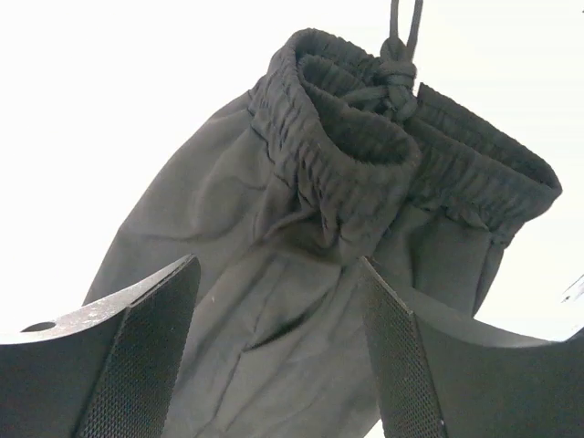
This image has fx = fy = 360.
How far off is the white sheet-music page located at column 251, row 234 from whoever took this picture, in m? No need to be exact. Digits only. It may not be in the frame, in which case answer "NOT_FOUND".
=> NOT_FOUND
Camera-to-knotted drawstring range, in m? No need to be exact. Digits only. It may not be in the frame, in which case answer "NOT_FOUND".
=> 0.18
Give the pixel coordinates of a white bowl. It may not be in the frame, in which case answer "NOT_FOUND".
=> NOT_FOUND
